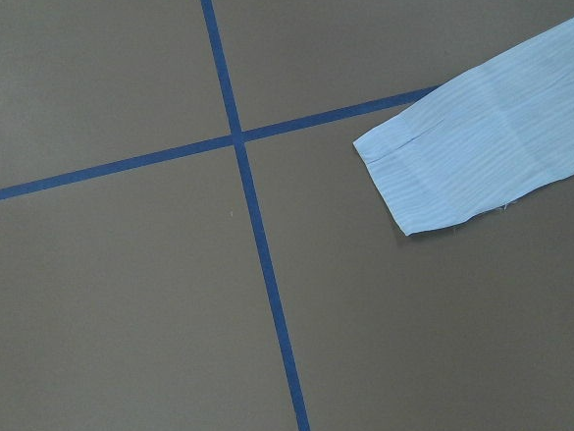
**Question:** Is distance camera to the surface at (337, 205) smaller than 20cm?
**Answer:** No

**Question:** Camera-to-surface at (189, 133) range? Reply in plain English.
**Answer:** 42.4cm or so.

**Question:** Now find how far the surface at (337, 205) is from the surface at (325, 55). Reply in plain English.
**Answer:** Looks like 14.1cm.

